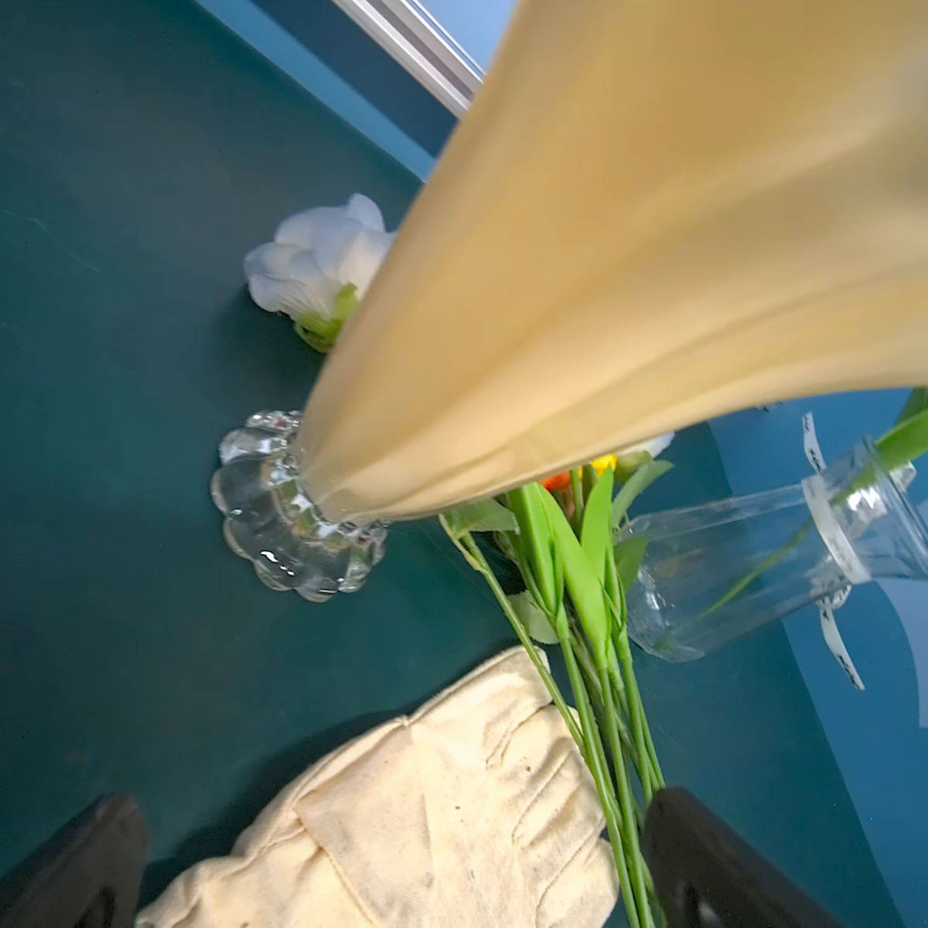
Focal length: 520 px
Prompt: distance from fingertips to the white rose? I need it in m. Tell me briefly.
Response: Approximately 0.21 m.

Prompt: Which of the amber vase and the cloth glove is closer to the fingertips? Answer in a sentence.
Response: Closer one's the amber vase.

